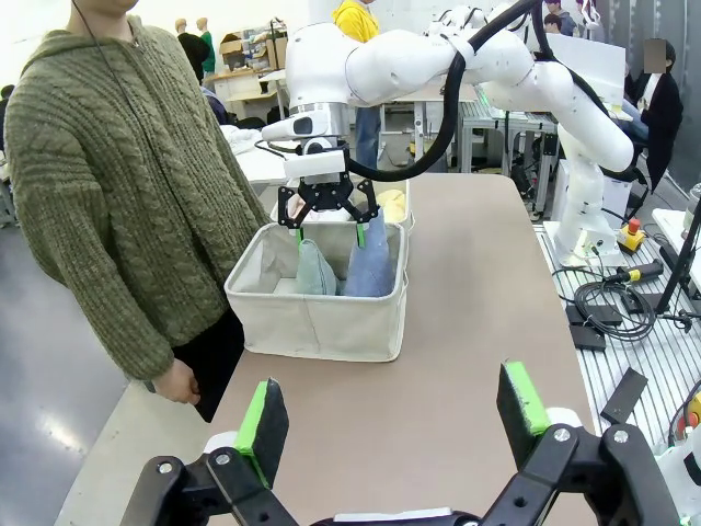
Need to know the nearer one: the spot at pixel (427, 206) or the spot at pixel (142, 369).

the spot at pixel (142, 369)

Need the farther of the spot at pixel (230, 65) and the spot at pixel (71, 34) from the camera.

the spot at pixel (230, 65)

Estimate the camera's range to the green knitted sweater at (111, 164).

49.5 cm

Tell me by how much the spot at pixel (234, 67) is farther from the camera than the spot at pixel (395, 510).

373.9 cm

